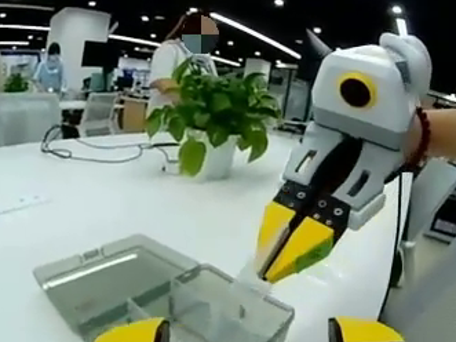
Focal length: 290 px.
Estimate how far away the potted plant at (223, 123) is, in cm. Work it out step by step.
True size ≈ 29.4 cm
Opposite edges: (154, 110), (266, 132)
Apparent size = sqrt((266 - 154)^2 + (132 - 110)^2) = 114 px
Distance = focal length * true size / apparent size = 290 * 29.4 / 114 = 74.8 cm
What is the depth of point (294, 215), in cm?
18.5
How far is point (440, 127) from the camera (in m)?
0.23
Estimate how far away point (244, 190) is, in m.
0.74
